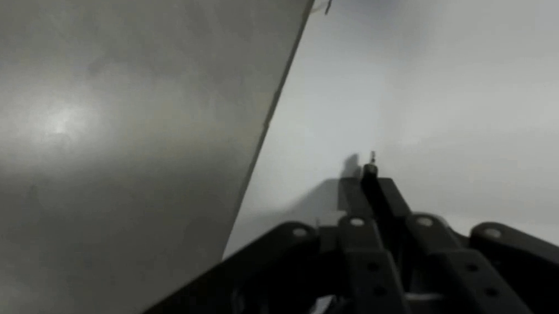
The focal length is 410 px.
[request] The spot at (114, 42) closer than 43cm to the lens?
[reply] Yes
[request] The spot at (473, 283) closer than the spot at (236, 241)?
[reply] Yes
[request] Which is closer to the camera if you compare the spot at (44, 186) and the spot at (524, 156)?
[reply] The spot at (524, 156).
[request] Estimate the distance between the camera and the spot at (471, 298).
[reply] The depth is 8.5cm.
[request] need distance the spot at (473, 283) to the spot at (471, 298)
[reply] About 0.6cm, straight-line.
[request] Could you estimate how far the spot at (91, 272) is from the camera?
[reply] Roughly 21.6cm from the viewpoint.
